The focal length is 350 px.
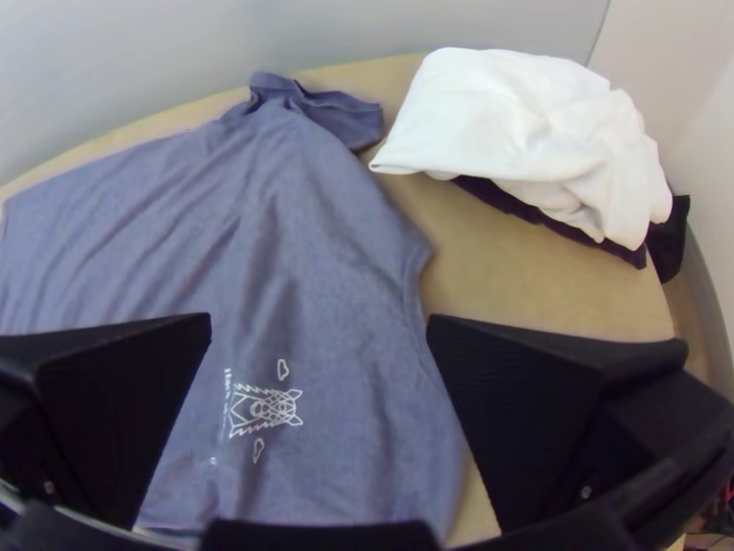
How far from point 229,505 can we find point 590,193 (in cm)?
37.1

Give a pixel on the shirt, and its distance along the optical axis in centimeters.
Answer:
[291, 265], 29.3 centimeters

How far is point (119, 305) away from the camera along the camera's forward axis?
0.914 ft

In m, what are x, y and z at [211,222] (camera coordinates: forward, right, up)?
(0.309, -0.148, 0.049)

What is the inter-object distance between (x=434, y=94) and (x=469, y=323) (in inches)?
9.33

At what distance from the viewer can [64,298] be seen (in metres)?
0.28

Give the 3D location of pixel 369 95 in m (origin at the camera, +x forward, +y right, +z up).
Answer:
(0.362, 0.007, 0.204)

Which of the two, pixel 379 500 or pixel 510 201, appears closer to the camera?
pixel 379 500

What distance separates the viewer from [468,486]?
0.753 ft

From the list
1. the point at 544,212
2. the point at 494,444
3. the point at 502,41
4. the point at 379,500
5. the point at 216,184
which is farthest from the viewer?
the point at 502,41

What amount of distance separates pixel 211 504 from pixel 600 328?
36.3 cm

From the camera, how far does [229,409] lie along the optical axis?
0.812ft

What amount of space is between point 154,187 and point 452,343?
36.5cm

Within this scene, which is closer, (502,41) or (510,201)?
(510,201)

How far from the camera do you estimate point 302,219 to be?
308 mm

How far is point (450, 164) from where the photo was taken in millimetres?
232

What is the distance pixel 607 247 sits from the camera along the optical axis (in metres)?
0.29

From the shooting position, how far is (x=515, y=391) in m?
0.07
